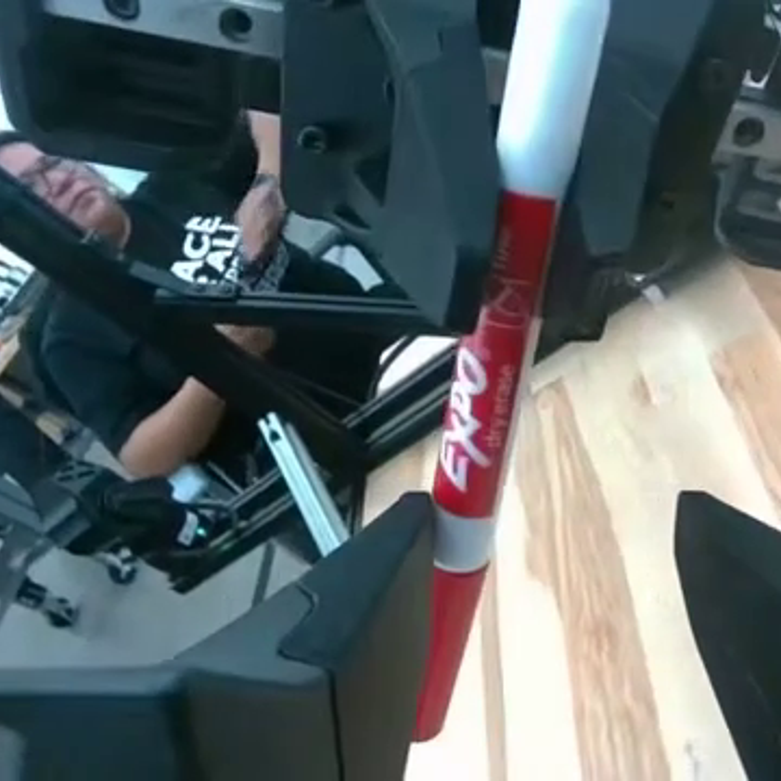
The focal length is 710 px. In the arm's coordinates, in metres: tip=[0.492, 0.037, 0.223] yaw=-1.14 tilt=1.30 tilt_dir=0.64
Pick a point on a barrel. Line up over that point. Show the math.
Barrel: at (491, 346)
Where the gripper would land: (556, 511)
Gap right in the picture ≈ 0.008 m, ignoring height (the point only appears left of the landing spot because of the viewpoint)
Gap up in the picture ≈ 0.007 m
Picture right, in the arm's axes = (cos(yaw), sin(yaw)) = (cos(-1.14), sin(-1.14)) = (0.418, -0.909)
Picture up, in the arm's axes = (-sin(yaw), cos(yaw)) = (0.909, 0.418)
Move = gap right × picture right + gap up × picture up = 0.008 × (0.418, -0.909) + 0.007 × (0.909, 0.418) = (0.010, -0.004) m
Target = tip + move = (0.492, 0.037) + (0.010, -0.004) = (0.502, 0.033) m
Length of the move = √(0.010² + (-0.004)²) = 0.011 m
Lined up already (within 0.02 m)? 0.011 < 0.02, so yes
